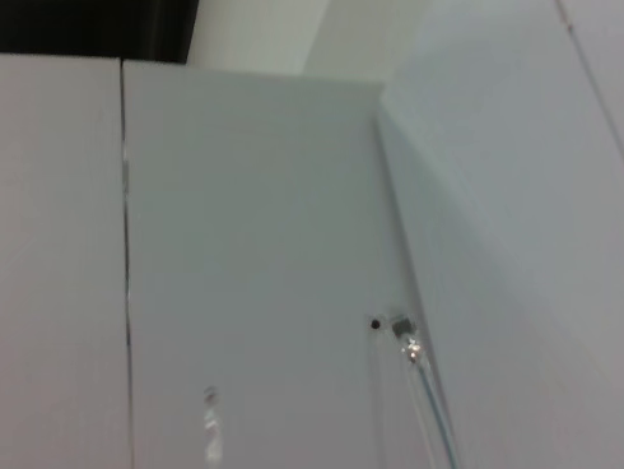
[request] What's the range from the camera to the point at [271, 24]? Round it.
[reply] 211 centimetres
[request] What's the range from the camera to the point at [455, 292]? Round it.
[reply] 88 centimetres
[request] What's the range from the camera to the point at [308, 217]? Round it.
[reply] 97 centimetres
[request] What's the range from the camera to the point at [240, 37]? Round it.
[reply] 249 centimetres
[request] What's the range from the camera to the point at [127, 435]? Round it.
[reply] 79 centimetres
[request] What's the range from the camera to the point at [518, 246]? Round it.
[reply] 76 centimetres
